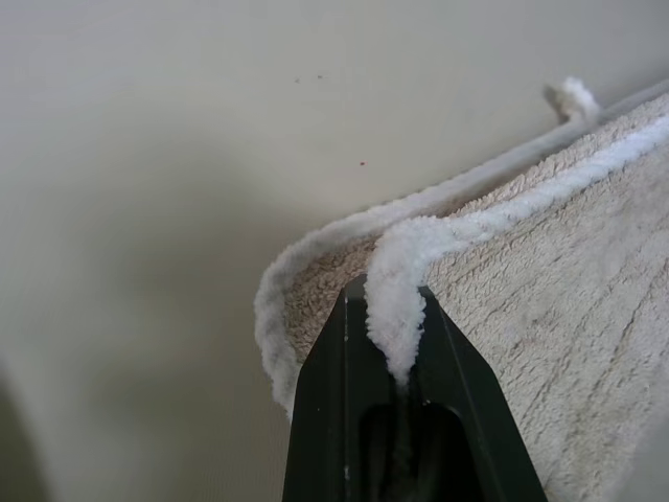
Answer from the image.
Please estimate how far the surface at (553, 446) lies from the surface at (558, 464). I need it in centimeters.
about 0.4 centimetres
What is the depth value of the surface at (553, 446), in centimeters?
about 10.1 centimetres
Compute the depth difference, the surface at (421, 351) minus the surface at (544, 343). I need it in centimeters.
about -4.4 centimetres
